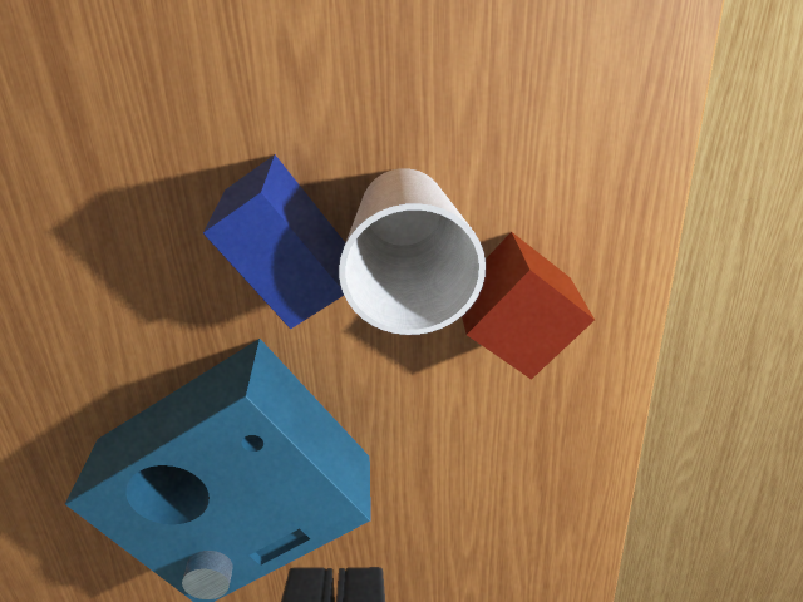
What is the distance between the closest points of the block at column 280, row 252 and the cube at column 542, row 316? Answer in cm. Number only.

7.3

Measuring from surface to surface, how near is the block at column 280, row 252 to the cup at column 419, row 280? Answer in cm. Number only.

0.8

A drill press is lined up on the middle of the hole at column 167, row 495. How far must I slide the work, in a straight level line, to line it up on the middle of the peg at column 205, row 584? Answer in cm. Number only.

6.6

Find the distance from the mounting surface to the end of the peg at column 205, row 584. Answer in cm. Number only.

1.4

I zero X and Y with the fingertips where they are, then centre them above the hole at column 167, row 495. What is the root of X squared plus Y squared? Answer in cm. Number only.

23.5

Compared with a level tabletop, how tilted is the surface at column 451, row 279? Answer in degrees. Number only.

82

